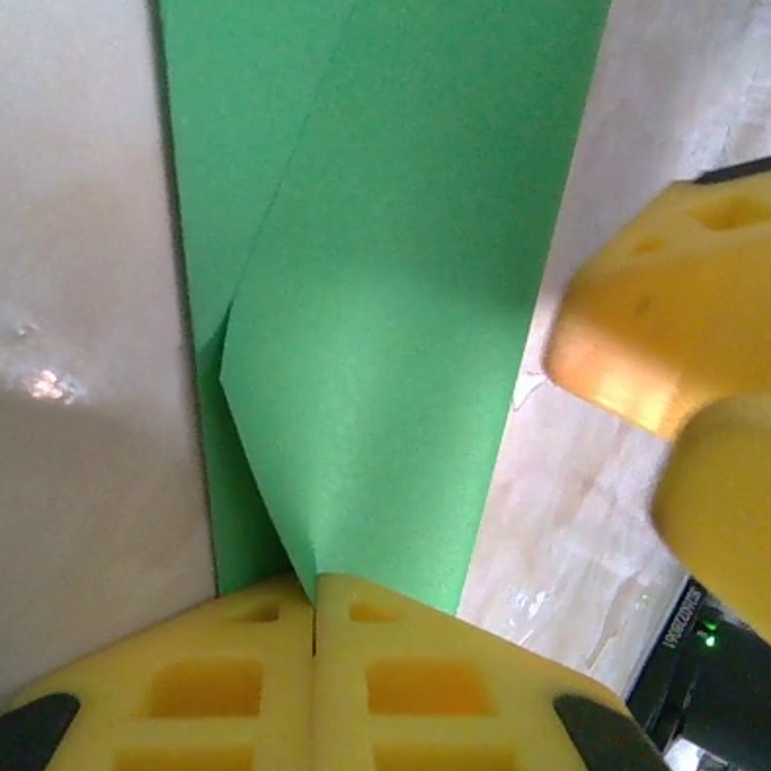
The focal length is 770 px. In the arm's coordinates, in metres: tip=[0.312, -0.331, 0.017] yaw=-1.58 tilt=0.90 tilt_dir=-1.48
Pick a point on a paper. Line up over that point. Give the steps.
Paper: at (418, 211)
Going straight down, the gripper lands at: (292, 600)
Offset right in the picture ≈ 0.018 m
Offset up in the picture ≈ 0.046 m
Picture right, in the arm's axes = (cos(yaw), sin(yaw)) = (cos(-1.58), sin(-1.58)) = (-0.009, -1.000)
Picture up, in the arm's axes = (-sin(yaw), cos(yaw)) = (1.000, -0.009)
Move = offset right · picture right + offset up · picture up = 0.018 · (-0.009, -1.000) + 0.046 · (1.000, -0.009) = (0.046, -0.018) m
New position = tip + move = (0.312, -0.331) + (0.046, -0.018) = (0.358, -0.349) m
Length of the move = √(0.046² + (-0.018)²) = 0.049 m
Already lined up (within 0.02 m)? 0.049 ≥ 0.02, so no
